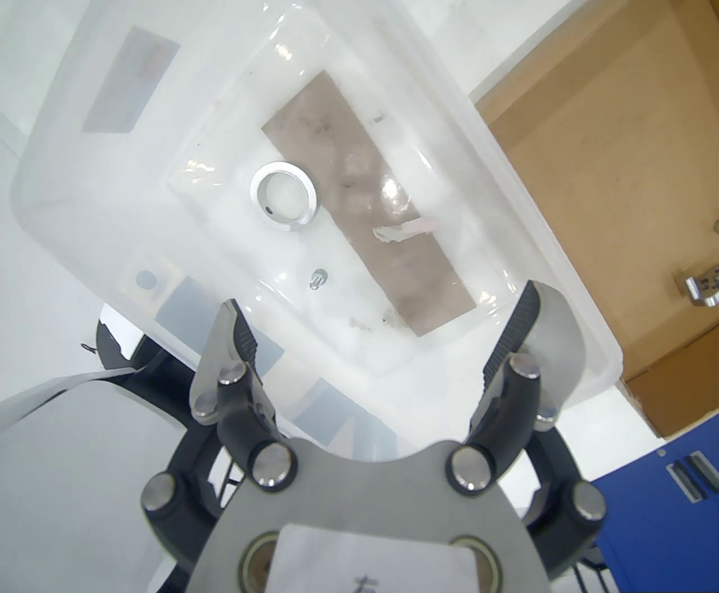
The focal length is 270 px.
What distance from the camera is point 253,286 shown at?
24.0cm

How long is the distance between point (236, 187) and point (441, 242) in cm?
16.9

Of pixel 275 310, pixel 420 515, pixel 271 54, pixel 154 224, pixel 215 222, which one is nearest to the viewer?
pixel 420 515

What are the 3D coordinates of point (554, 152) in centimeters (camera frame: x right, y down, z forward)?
(12.8, -9.1, 18.3)

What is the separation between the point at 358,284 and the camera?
23.8 cm

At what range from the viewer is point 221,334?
3.96 inches

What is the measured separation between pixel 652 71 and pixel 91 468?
0.52 meters

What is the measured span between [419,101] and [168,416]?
0.40 metres

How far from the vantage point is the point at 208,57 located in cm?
16.9

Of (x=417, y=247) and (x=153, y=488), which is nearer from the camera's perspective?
(x=153, y=488)

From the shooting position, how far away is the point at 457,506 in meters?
0.05

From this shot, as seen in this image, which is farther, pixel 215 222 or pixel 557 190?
pixel 215 222

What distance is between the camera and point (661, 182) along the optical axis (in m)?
0.19

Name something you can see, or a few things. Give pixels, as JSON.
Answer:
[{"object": "clear plastic bin", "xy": [186, 253]}, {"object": "silver ring", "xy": [289, 224]}]

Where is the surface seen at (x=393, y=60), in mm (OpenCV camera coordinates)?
(16, -145, 168)

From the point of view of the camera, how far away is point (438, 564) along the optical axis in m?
0.04

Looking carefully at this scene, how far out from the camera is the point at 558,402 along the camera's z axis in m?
0.08

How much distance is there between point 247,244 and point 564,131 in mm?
249
